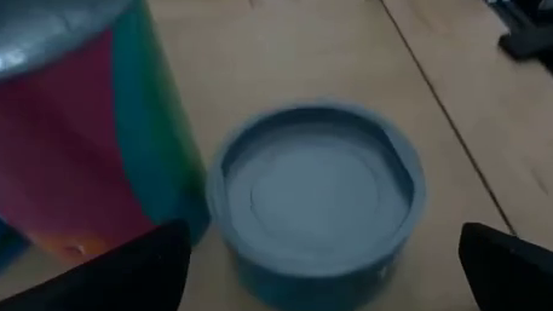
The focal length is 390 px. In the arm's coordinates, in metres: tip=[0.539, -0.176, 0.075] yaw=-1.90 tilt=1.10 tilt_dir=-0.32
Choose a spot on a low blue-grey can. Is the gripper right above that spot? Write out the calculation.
Low blue-grey can: pixel (315, 201)
Where the gripper would land: (335, 246)
Offset right in the image ≈ -0.005 m
Offset up in the image ≈ 0.015 m
Image right, in the arm's axes = (cos(yaw), sin(yaw)) = (cos(-1.90), sin(-1.90)) = (-0.323, -0.946)
Image up, in the arm's axes = (-sin(yaw), cos(yaw)) = (0.946, -0.323)
Move = offset right × image right + offset up × image up = -0.005 × (-0.323, -0.946) + 0.015 × (0.946, -0.323) = (0.016, 0.000) m
Goal = tip + move = (0.539, -0.176) + (0.016, 0.000) = (0.555, -0.176) m
Distance to move = √(0.016² + 0.000²) = 0.016 m
Lined up (within 0.02 m)? 0.016 < 0.02, so yes
